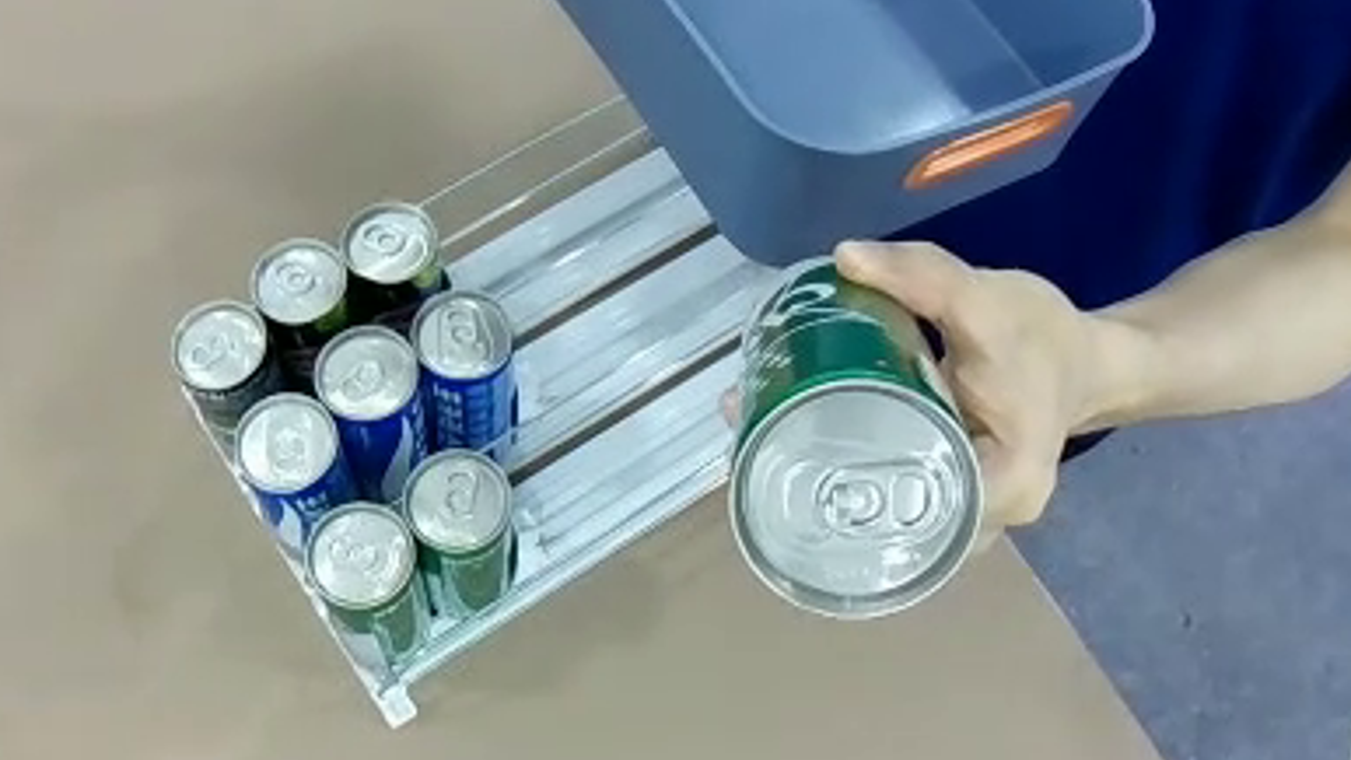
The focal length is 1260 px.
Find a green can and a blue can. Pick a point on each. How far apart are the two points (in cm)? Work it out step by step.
Green can: pixel (365, 544), depth ≈ 59.0 cm
Blue can: pixel (467, 344), depth ≈ 62.8 cm
Gap in the image plane ≈ 10.9 cm
Depth gap = 62.8 - 59.0 = 3.8 cm
Distance = √(gap in the image plane² + depth gap²) = √(10.9² + 3.8²) = 11.5 cm
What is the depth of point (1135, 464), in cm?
172.0
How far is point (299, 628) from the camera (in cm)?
72.4
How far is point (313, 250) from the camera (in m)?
0.664
